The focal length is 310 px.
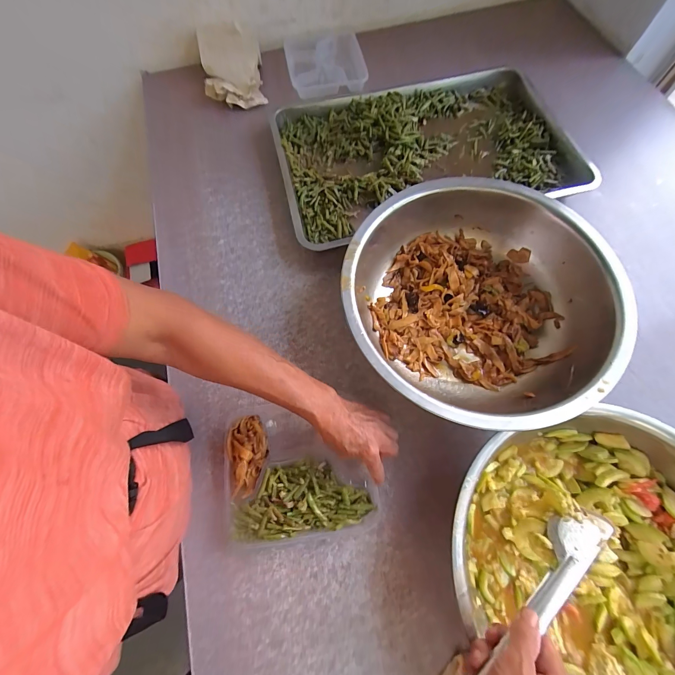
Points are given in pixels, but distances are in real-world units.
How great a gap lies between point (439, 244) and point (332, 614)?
22.86 inches

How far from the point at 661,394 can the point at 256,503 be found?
0.653 meters

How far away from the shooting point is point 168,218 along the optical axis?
66.0 centimetres

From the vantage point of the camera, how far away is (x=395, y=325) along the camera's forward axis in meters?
0.519

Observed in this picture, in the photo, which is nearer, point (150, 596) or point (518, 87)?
point (150, 596)

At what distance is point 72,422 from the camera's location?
0.219m

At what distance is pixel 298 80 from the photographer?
726 millimetres

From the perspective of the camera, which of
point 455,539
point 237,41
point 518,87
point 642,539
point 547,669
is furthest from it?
point 237,41

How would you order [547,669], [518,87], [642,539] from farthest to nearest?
[518,87]
[642,539]
[547,669]

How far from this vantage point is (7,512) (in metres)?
0.177

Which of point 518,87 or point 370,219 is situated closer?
point 370,219

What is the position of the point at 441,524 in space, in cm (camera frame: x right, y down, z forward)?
(15.0, 26.9, 44.2)

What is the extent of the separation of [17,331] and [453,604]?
0.546 metres

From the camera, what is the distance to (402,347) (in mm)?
515

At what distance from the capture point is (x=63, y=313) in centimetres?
22.4

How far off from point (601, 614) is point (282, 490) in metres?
0.419

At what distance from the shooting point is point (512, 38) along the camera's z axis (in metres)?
0.840

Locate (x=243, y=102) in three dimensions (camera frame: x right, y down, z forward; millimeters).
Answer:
(-229, -574, 746)

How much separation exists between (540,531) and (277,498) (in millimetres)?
323

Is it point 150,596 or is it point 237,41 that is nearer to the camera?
point 150,596

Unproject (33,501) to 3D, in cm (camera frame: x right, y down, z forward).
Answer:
(-19.0, 10.2, 19.1)

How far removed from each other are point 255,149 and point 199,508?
0.733m

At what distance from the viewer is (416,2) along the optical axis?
0.685 metres
